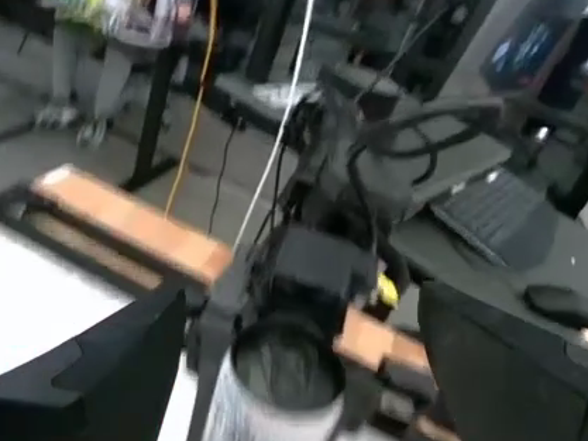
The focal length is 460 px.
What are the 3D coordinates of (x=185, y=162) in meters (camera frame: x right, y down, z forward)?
(-0.597, -0.315, 2.453)

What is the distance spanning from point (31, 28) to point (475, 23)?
11.795ft

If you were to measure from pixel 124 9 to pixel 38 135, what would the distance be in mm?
869

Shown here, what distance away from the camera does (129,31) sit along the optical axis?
1.711m

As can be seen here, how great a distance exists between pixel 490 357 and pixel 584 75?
370.5cm

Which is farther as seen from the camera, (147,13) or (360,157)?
(147,13)

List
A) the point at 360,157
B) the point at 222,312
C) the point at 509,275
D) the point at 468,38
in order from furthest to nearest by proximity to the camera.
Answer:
the point at 509,275, the point at 468,38, the point at 360,157, the point at 222,312

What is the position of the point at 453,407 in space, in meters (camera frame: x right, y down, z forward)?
(0.031, 0.037, 0.093)

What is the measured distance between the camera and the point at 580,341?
672 millimetres

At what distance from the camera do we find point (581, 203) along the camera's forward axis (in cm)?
307.9

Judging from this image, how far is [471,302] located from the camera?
94 mm

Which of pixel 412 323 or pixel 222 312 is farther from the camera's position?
pixel 412 323

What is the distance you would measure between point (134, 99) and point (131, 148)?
426 mm

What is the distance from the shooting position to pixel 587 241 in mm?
990

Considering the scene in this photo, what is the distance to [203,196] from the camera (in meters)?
2.284

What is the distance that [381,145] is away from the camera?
0.336m

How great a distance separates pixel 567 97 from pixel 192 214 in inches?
105.66

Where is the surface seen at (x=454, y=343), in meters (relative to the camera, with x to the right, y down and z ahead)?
(0.031, 0.024, 0.092)

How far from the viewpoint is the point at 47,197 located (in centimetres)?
58.8

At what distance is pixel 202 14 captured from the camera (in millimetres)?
2114

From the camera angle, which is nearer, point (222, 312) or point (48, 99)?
point (222, 312)

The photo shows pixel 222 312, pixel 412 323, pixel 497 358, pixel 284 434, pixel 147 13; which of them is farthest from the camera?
pixel 147 13

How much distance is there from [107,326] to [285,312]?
0.667 feet
